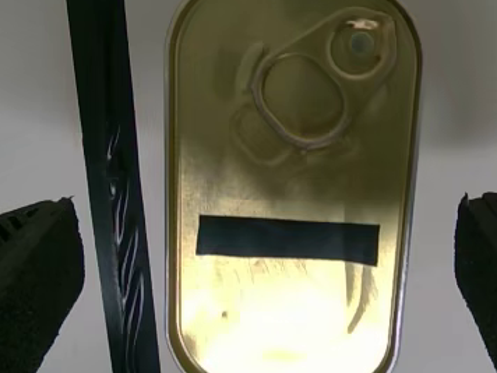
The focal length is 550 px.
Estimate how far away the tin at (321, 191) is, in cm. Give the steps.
Physical span ≈ 5.8 cm
Opposite edges: (165, 182), (413, 197)
Span in the image = √((413 - 165)² + (197 - 182)²) = 248 px
Depth = focal length · physical span / span in the image = 550 · 5.8 / 248 = 12.9 cm
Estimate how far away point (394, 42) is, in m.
0.118
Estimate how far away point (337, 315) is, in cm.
13.3
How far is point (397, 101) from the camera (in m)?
0.121
